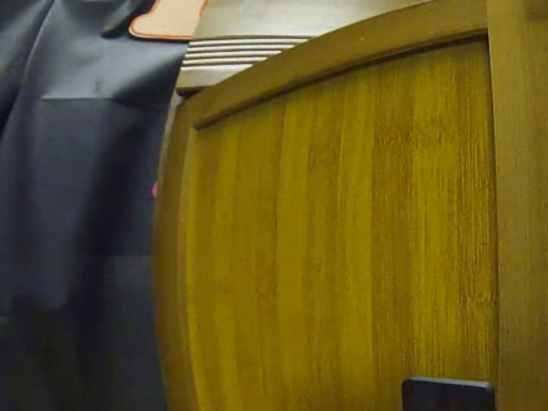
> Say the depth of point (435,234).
Depth: 141 millimetres.
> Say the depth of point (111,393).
Depth: 580 millimetres.
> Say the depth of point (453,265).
Depth: 135 millimetres.
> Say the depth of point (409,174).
Depth: 151 millimetres.
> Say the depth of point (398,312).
Depth: 143 millimetres.
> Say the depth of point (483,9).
Depth: 144 millimetres.
